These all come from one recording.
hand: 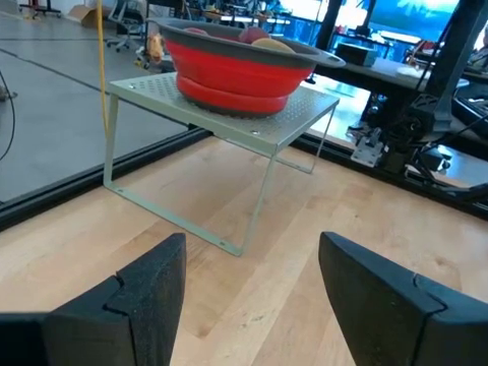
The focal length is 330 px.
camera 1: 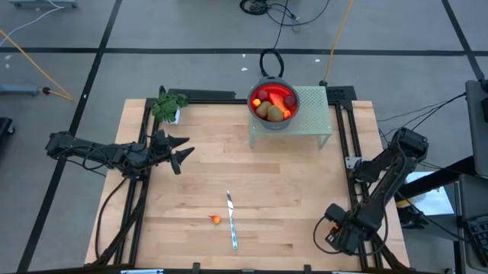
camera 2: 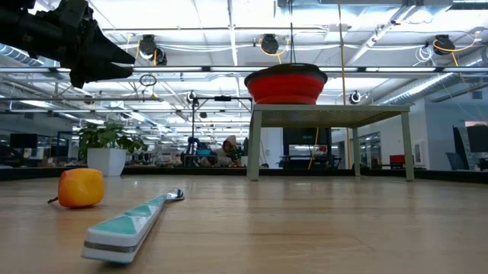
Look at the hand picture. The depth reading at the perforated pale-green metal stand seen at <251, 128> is 36cm.
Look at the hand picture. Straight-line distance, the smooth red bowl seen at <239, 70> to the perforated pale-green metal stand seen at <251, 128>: 6cm.
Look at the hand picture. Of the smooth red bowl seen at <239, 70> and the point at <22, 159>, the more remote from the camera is the point at <22, 159>.
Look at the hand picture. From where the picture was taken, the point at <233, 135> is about 35cm away.
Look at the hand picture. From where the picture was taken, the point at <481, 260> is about 52cm away.
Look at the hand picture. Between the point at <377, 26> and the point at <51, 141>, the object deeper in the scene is the point at <51, 141>.
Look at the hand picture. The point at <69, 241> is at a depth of 36cm.
